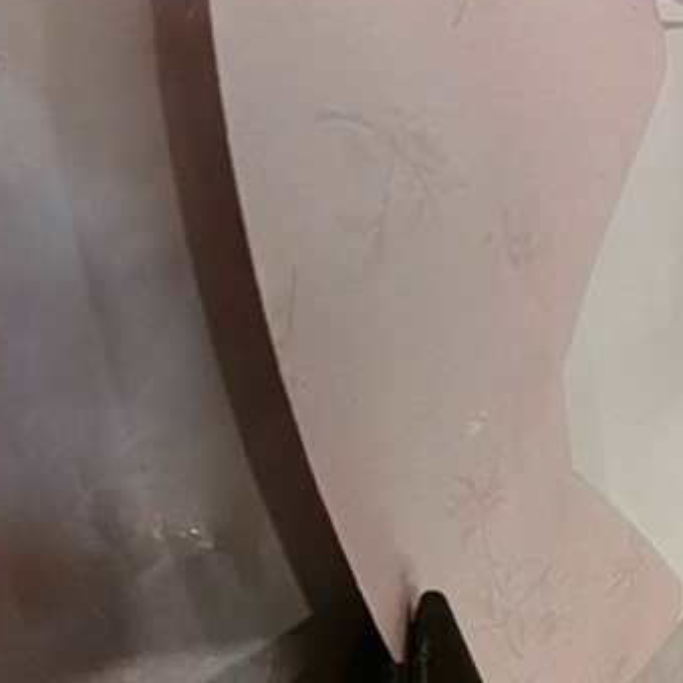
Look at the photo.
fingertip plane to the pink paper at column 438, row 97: 0.039 m
